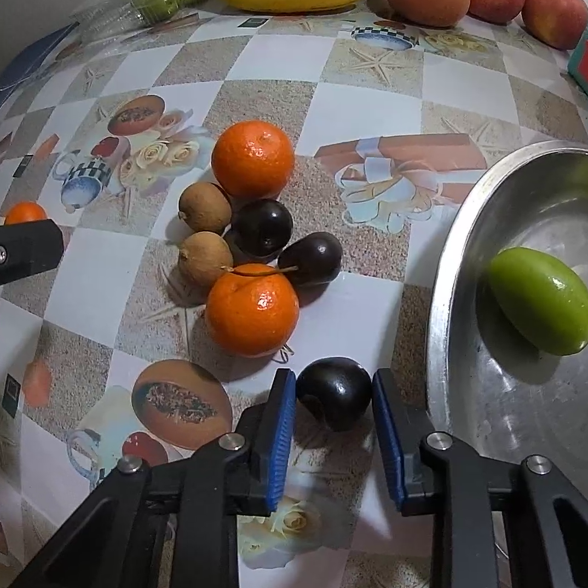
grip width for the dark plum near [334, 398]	3 cm
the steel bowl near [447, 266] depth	12 cm
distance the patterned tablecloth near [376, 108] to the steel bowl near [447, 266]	12 cm
